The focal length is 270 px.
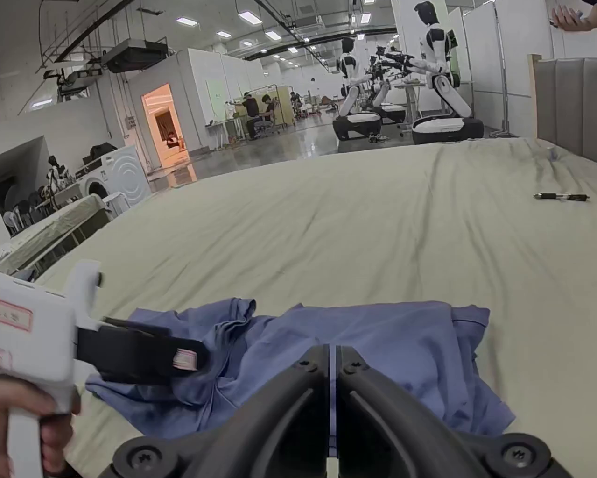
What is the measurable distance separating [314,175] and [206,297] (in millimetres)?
557

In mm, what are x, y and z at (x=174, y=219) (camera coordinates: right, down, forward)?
(-390, -60, 783)

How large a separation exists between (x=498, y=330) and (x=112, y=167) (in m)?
3.090

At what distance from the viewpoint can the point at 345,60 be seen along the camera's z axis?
3.142 metres

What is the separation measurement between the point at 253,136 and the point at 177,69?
298.9 centimetres

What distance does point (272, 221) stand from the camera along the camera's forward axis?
1.866 feet

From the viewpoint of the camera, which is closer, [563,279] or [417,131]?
[563,279]

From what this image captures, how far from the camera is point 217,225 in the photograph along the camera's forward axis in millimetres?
631

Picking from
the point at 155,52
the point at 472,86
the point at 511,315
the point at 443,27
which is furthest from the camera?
the point at 155,52

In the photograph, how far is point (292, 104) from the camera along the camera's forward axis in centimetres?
689.0

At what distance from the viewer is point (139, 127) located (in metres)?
6.764

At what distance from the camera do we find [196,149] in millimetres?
7059

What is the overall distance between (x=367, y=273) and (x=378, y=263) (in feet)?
0.084

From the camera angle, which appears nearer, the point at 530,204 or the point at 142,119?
the point at 530,204

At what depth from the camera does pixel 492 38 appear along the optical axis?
6.608 ft

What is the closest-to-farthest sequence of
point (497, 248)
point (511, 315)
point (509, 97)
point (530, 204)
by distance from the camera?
point (511, 315)
point (497, 248)
point (530, 204)
point (509, 97)

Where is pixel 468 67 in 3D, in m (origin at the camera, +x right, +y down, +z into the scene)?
(2.506, -2.645, 2.915)

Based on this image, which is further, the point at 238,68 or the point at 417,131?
the point at 238,68

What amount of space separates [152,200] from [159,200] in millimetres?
110

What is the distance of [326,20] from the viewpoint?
6.459m

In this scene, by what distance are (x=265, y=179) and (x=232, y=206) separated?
227 mm

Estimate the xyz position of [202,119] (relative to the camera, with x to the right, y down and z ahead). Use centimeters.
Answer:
(-271.1, -323.2, 659.6)

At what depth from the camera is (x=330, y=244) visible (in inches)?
17.02
